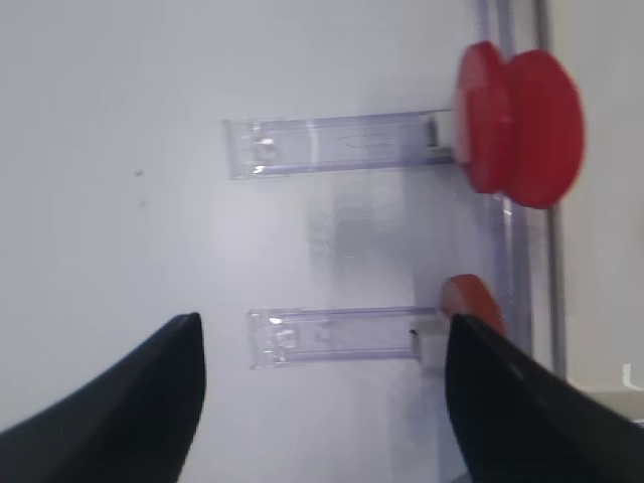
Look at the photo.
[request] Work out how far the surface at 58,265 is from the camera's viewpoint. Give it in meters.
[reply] I'd say 0.335 m.
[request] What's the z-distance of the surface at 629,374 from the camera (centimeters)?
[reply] Roughly 33.0 cm.
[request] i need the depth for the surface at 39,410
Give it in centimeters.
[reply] Somewhere near 34.5 cm.
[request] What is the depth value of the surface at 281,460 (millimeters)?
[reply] I'd estimate 340 mm.
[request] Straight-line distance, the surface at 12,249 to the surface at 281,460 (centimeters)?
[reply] About 23.2 cm, straight-line.
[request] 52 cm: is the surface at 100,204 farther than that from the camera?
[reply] No
